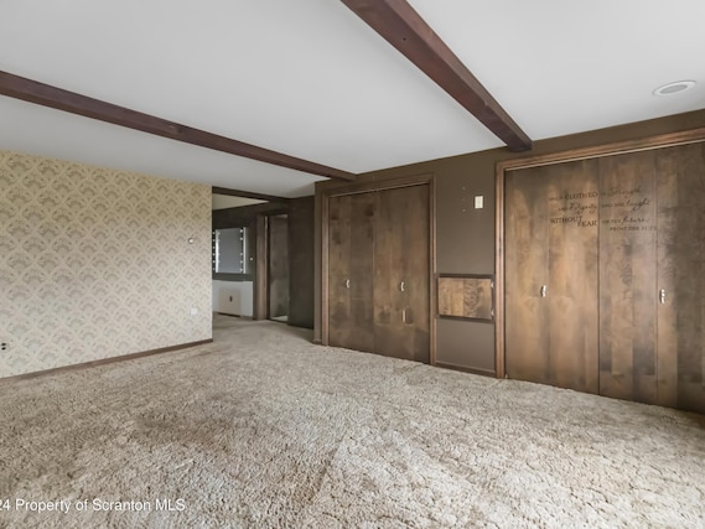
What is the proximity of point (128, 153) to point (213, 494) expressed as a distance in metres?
3.38

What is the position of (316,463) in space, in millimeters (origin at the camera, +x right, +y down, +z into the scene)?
(-204, 1143, 2119)

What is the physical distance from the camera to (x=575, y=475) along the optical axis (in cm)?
198

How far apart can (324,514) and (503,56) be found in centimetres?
251

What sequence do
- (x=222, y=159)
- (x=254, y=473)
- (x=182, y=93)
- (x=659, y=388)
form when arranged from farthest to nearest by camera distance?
(x=222, y=159) > (x=659, y=388) > (x=182, y=93) > (x=254, y=473)

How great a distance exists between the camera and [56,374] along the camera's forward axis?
3942 mm

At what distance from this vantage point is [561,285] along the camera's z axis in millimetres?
3346

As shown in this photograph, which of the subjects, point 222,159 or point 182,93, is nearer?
point 182,93

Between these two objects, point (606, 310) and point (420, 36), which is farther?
point (606, 310)

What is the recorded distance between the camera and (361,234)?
483 cm

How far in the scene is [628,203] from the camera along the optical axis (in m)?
3.02

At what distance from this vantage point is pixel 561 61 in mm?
2048

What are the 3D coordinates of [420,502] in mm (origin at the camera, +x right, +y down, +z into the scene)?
(332, 1156, 1784)

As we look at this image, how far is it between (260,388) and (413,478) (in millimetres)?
1841

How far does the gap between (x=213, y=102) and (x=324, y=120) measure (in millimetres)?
824

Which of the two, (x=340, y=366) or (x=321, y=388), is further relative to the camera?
(x=340, y=366)

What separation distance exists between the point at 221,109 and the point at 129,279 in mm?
2911

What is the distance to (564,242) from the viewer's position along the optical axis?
10.9ft

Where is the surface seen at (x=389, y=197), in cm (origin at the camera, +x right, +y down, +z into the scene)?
(46, -83, 456)

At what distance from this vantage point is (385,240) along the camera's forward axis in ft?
15.0

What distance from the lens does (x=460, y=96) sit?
2234mm

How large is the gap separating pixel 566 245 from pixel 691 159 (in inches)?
42.2

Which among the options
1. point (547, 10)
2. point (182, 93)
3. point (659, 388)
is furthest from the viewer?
point (659, 388)
